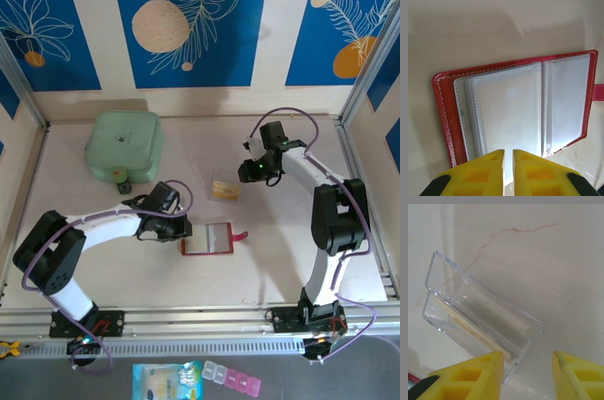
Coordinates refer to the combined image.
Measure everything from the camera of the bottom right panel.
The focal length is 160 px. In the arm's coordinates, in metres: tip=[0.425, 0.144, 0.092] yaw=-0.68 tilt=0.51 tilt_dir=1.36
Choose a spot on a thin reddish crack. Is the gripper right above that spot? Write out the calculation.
Thin reddish crack: at (518, 230)
Spot straight below the gripper: (545, 333)
Offset right in the image ≈ -0.028 m
Offset up in the image ≈ 0.108 m
Image right, in the arm's axes = (cos(yaw), sin(yaw)) = (cos(-0.68), sin(-0.68)) = (0.778, -0.629)
Image up, in the arm's axes = (-sin(yaw), cos(yaw)) = (0.629, 0.778)
Move = offset right · image right + offset up · image up = -0.028 · (0.778, -0.629) + 0.108 · (0.629, 0.778) = (0.046, 0.102) m
Target = tip + move = (0.425, 0.144) + (0.046, 0.102) = (0.471, 0.246) m
Distance to move = √(0.046² + 0.102²) = 0.112 m
Lined up (within 0.02 m)? 0.112 ≥ 0.02, so no
